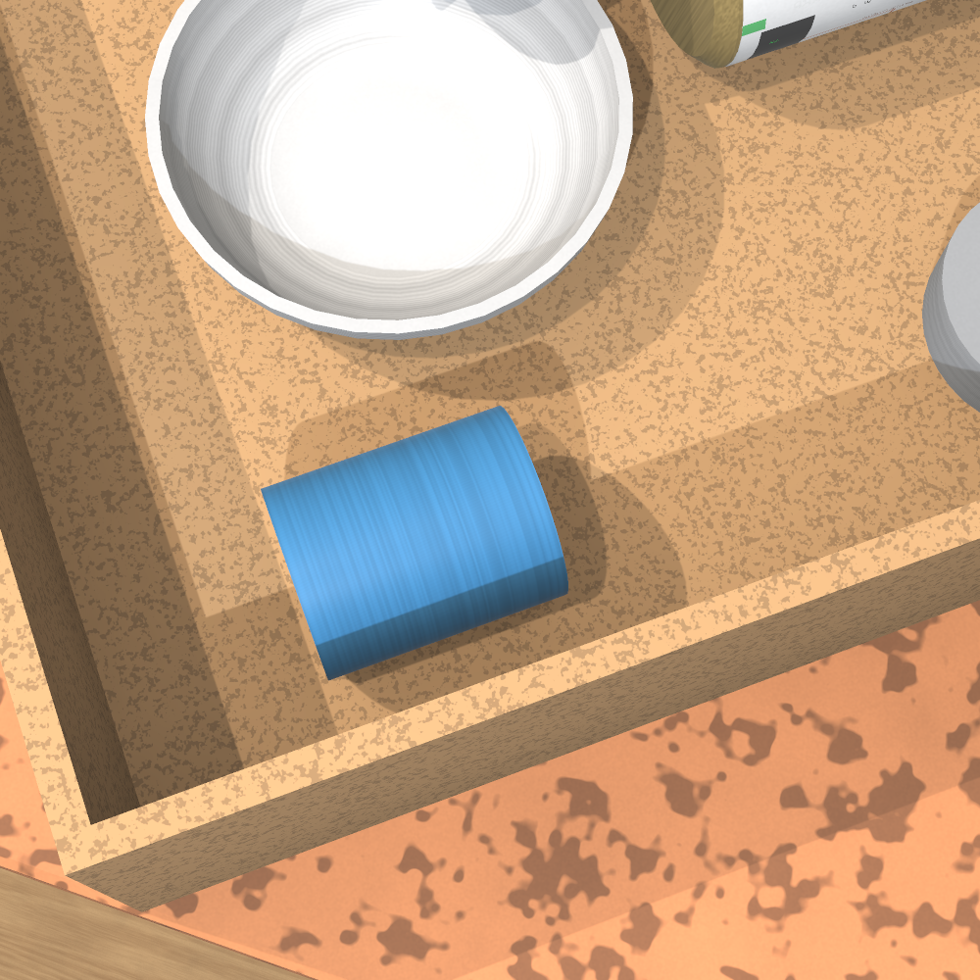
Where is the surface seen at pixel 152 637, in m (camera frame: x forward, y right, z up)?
(0.397, -0.073, -0.032)

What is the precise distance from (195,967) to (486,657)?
969 mm

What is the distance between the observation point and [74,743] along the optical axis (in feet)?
1.08

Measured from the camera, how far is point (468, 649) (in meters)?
0.40

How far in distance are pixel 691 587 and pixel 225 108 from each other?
6.01 inches

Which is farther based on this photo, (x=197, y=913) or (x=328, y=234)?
(x=328, y=234)

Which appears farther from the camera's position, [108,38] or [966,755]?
[108,38]

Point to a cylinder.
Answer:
(417, 541)

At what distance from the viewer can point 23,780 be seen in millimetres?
391

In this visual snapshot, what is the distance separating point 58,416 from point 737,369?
0.502ft

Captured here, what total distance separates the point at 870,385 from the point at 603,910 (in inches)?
5.17

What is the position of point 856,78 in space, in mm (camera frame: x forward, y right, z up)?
(439, 87, 98)

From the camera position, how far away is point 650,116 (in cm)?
43.6

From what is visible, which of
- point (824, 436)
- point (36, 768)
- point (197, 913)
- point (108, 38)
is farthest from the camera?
point (108, 38)

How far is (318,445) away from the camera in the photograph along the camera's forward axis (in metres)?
0.41

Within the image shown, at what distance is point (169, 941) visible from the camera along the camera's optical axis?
1300mm

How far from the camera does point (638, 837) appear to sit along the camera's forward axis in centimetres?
38.8

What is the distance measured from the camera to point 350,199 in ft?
1.39
